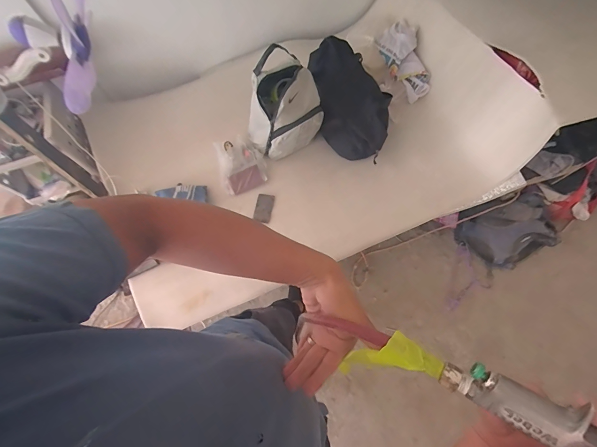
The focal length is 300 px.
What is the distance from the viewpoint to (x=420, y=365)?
23.3 cm

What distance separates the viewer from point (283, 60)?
859mm

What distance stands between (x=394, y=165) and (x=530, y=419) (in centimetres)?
99.2

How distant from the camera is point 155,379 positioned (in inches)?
9.50

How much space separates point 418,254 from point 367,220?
52.9 cm

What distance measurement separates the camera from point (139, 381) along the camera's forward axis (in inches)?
8.97

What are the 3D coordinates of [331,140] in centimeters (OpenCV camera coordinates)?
(11.7, -29.5, 106.0)

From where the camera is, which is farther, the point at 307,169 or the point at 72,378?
the point at 307,169

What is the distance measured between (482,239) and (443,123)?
0.58m

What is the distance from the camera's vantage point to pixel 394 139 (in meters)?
1.13

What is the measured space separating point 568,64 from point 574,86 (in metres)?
0.08

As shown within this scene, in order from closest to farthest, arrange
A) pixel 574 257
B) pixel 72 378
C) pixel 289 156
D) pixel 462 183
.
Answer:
pixel 72 378, pixel 462 183, pixel 289 156, pixel 574 257

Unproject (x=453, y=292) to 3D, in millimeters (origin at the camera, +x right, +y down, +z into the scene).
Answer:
(692, 308, 1337)

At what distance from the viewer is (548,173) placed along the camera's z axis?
3.418 ft

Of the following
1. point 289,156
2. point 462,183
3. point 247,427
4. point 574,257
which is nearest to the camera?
point 247,427

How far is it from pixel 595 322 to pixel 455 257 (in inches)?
21.50

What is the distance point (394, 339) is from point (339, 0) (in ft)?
5.02

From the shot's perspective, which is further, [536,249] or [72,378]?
[536,249]

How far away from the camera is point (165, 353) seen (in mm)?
275

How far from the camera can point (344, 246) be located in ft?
3.36

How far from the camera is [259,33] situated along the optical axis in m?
1.42

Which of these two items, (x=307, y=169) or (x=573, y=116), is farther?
(x=307, y=169)

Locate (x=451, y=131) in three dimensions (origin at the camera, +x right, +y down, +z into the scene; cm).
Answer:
(53.8, -32.3, 105.3)
